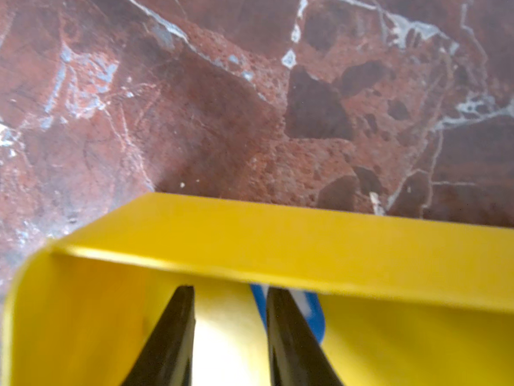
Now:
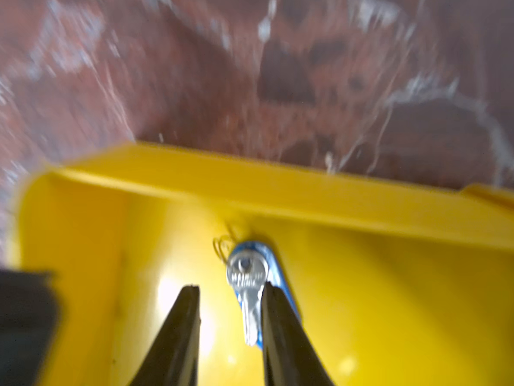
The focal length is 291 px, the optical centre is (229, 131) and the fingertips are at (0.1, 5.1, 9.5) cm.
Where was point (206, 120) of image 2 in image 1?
[231, 162]
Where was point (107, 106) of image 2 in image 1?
[123, 153]
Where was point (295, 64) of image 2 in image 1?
[327, 93]
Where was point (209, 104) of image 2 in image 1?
[233, 144]
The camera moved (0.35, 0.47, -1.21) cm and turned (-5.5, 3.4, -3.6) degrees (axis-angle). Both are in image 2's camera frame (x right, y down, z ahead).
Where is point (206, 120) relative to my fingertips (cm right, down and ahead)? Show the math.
Same point in image 1: (231, 162)
Lens distortion: small, but non-square pixels can throw off triangulation
Estimated depth ≈ 12.7 cm
Right of the camera = (x − centre x) × depth / focal length = (206 − 229) × 12.7 / 291 = -1.0 cm
Down from the camera = (y − centre y) × depth / focal length = (120 − 131) × 12.7 / 291 = -0.5 cm
Offset = (right, down, depth) − fingertips = (-1.0, -0.5, 12.7) − (0.1, 5.1, 9.5) = (-1.1, -5.6, 3.2) cm
Is that point where the fingertips would close? no
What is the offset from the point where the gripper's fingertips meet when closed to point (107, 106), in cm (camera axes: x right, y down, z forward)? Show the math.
Same point in image 1: (123, 153)
Lens distortion: small, but non-square pixels can throw off triangulation
Estimated depth ≈ 12.5 cm
Right of the camera = (x − centre x) × depth / focal length = (107 − 229) × 12.5 / 291 = -5.2 cm
Down from the camera = (y − centre y) × depth / focal length = (106 − 131) × 12.5 / 291 = -1.1 cm
Offset = (right, down, depth) − fingertips = (-5.2, -1.1, 12.5) − (0.1, 5.1, 9.5) = (-5.3, -6.2, 3.0) cm
Is that point where the fingertips would close? no
